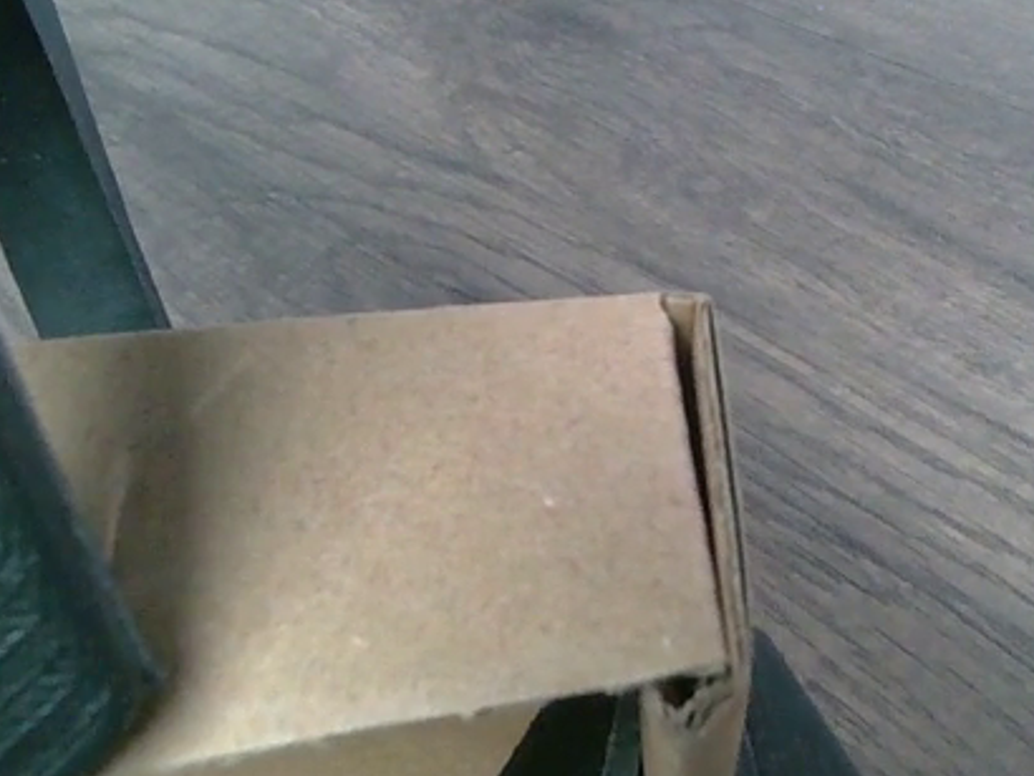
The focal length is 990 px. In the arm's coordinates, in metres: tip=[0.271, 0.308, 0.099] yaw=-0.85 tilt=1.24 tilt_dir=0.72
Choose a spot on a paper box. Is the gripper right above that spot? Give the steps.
Paper box: at (397, 532)
Going straight down, the gripper lands at: (674, 687)
Gap right in the image ≈ -0.017 m
Gap up in the image ≈ -0.010 m (measured in the arm's xy plane; from this camera angle, the point appears above the landing spot)
Image right, in the arm's axes = (cos(yaw), sin(yaw)) = (cos(-0.85), sin(-0.85)) = (0.660, -0.751)
Image up, in the arm's axes = (-sin(yaw), cos(yaw)) = (0.751, 0.660)
Move = gap right × image right + gap up × image up = -0.017 × (0.660, -0.751) + (-0.010) × (0.751, 0.660) = (-0.019, 0.006) m
New position = tip + move = (0.271, 0.308) + (-0.019, 0.006) = (0.252, 0.314) m
Distance to move = √((-0.019)² + 0.006²) = 0.01992 m
Lined up (within 0.02 m)? 0.01992 < 0.02, so yes
